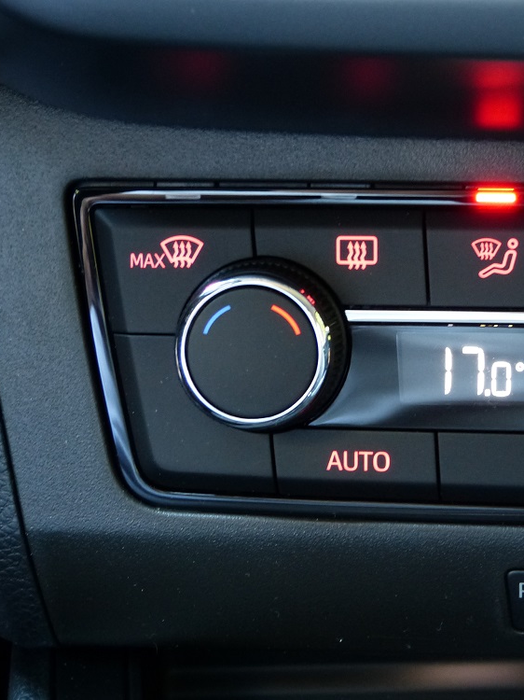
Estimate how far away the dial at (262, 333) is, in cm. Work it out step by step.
Edges: (176, 344), (349, 344)
Real span ~ 3.0 cm
Span in the image = 349 - 176 = 173 px
Focal length ~ 2210 px
Distance from the camera = focal length * real span / span in the image = 2210 * 3.0 / 173 = 38.3 cm
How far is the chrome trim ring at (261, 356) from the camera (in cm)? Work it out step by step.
Edges: (175, 345), (347, 345)
Real span ~ 3.0 cm
Span in the image = 347 - 175 = 172 px
Distance from the camera = focal length * real span / span in the image = 2210 * 3.0 / 172 = 38.5 cm
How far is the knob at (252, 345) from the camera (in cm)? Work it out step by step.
Edges: (175, 344), (349, 344)
Real span ~ 3.0 cm
Span in the image = 349 - 175 = 174 px
Distance from the camera = focal length * real span / span in the image = 2210 * 3.0 / 174 = 38.1 cm
